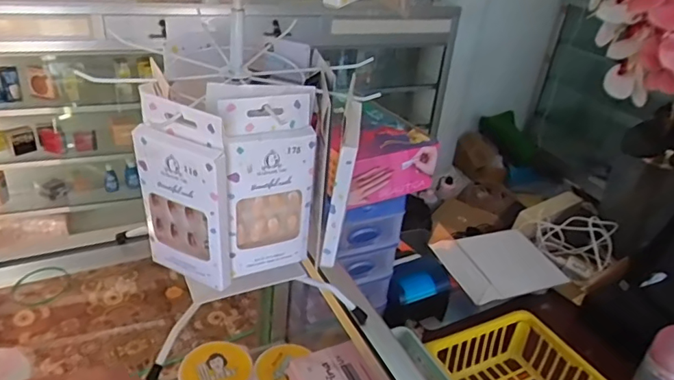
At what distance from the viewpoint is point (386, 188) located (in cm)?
64.3

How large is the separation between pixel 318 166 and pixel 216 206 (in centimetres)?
8.1

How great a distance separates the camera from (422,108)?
7.839 feet

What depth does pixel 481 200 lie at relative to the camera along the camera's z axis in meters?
2.428

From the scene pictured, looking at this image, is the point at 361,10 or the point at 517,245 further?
the point at 361,10

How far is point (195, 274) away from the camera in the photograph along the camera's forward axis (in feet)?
1.319

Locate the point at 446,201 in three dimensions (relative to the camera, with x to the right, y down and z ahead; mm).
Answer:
(526, 54, 2496)

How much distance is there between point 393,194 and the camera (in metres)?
0.655

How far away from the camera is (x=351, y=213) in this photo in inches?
26.79

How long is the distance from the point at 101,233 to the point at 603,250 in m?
0.891

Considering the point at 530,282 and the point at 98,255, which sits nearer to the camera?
the point at 98,255

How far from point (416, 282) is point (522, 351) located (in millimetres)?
187

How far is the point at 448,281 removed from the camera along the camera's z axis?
0.839 meters

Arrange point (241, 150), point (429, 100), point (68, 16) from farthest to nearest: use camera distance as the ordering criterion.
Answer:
point (429, 100) → point (68, 16) → point (241, 150)

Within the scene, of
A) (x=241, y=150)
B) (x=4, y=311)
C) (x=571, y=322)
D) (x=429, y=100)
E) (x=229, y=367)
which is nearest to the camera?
(x=241, y=150)

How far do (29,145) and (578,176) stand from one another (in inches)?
91.66

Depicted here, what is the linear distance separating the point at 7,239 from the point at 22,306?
23.8 centimetres

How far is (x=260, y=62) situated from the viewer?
47.1 centimetres

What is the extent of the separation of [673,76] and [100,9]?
59.37 inches

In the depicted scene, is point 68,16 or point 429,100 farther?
point 429,100

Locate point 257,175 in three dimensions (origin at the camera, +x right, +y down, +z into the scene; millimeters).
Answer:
(-57, -10, 372)

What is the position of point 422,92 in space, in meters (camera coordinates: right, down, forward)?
(0.393, -0.443, 2.370)

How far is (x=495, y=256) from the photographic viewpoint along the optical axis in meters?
0.966
